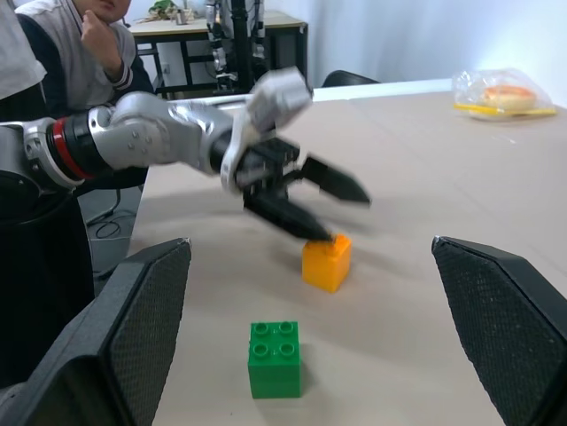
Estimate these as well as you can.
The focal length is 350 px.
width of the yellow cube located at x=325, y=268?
4.0 cm
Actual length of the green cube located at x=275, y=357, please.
4.6 cm
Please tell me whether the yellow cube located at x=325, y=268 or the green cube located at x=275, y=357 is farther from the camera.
the yellow cube
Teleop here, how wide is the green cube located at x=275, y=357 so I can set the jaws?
3.0 cm
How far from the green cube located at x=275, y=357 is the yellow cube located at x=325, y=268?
9.5 cm
